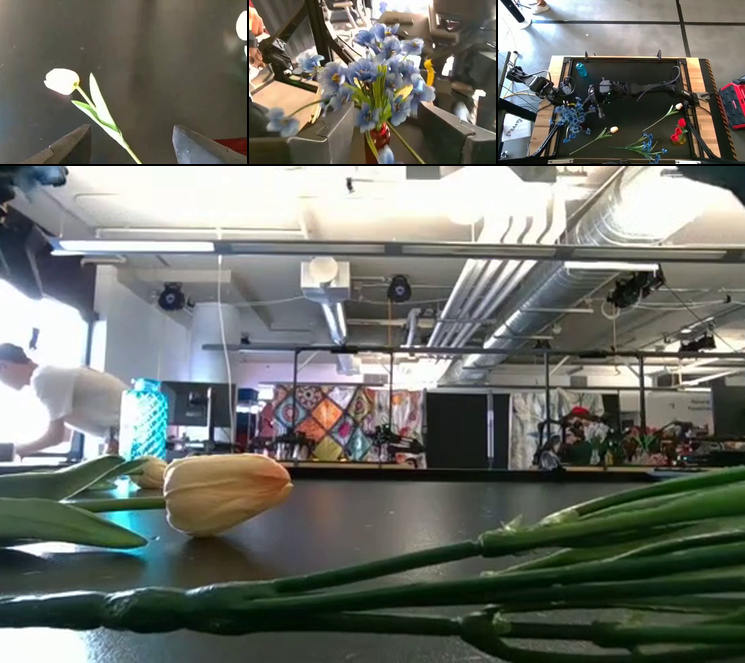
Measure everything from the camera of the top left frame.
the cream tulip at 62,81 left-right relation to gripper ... Left.
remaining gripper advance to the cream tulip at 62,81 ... 16 cm.
